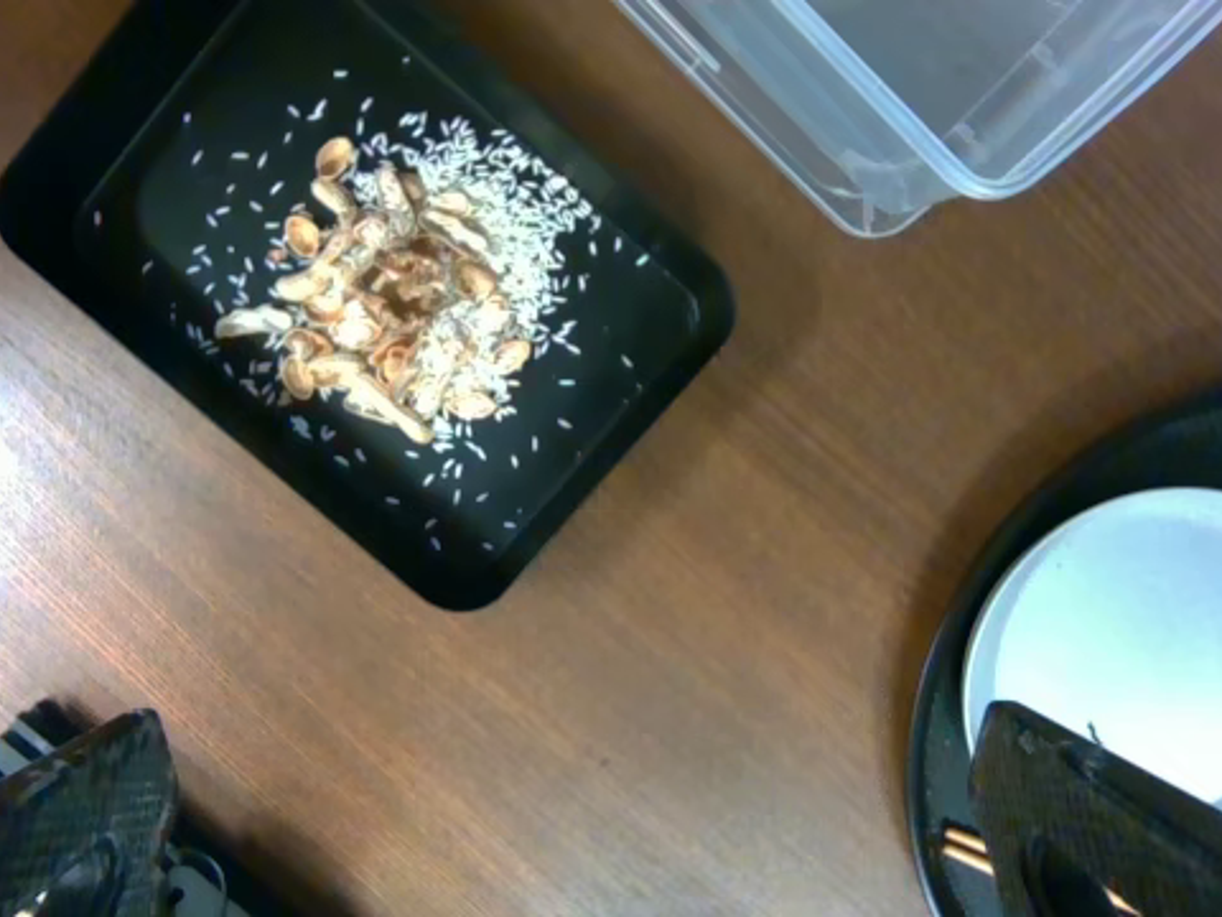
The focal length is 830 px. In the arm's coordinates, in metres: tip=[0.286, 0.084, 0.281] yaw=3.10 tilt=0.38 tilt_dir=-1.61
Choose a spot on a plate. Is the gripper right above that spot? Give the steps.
Plate: pixel (1174, 632)
Where the gripper would land: (580, 488)
Offset right in the image ≈ 0.281 m
Offset up in the image ≈ -0.066 m
Image right, in the arm's axes = (cos(yaw), sin(yaw)) = (cos(3.10), sin(3.10)) = (-0.999, 0.042)
Image up, in the arm's axes = (-sin(yaw), cos(yaw)) = (-0.042, -0.999)
Move = offset right * image right + offset up * image up = 0.281 * (-0.999, 0.042) + (-0.066) * (-0.042, -0.999) = (-0.278, 0.078) m
New position = tip + move = (0.286, 0.084) + (-0.278, 0.078) = (0.008, 0.162) m
Distance to move = sqrt((-0.278)^2 + 0.078^2) = 0.289 m
Lined up (within 0.02 m)? 0.289 >= 0.02, so no
